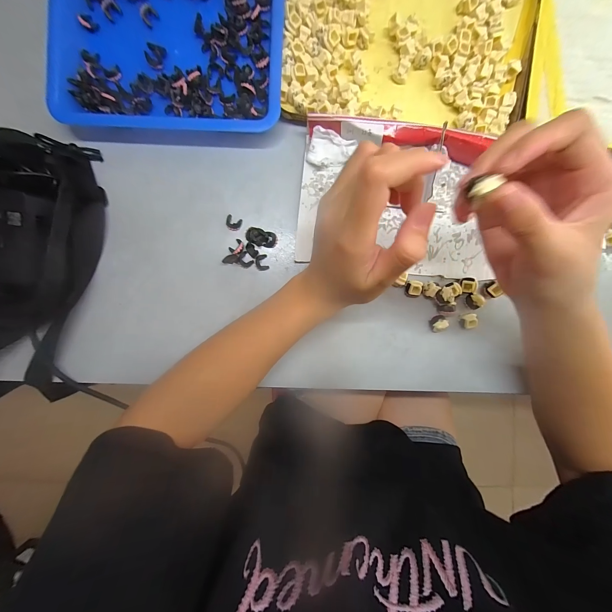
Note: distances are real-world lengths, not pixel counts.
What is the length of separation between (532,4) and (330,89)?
206 millimetres

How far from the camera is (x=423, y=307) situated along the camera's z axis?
27.9 centimetres

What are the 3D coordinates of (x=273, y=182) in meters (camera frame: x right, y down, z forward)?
(-0.033, -0.126, 0.275)

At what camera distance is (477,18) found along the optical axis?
257 millimetres

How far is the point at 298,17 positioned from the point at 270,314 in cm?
27.8

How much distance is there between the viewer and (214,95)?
0.267m

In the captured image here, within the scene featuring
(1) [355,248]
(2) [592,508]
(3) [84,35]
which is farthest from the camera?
(3) [84,35]

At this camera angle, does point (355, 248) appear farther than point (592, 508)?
No

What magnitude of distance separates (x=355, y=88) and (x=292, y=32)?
0.078 metres

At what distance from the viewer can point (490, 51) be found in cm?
25.7

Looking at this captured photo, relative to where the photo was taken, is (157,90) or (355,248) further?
(157,90)

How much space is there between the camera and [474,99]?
0.262m

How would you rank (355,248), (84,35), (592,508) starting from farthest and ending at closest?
(84,35)
(592,508)
(355,248)

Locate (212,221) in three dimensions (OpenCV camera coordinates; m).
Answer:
(-0.096, -0.087, 0.277)

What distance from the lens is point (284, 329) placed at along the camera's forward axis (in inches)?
8.75

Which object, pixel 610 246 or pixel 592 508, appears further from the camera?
pixel 610 246

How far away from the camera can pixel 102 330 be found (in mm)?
278

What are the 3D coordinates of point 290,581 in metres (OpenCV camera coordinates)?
(-0.012, 0.207, 0.202)

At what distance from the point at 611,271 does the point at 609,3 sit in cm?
26.0

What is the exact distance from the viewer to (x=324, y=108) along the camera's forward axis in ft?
0.825

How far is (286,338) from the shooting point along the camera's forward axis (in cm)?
22.8

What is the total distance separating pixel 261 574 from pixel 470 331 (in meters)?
0.276

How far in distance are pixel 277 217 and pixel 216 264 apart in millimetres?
78
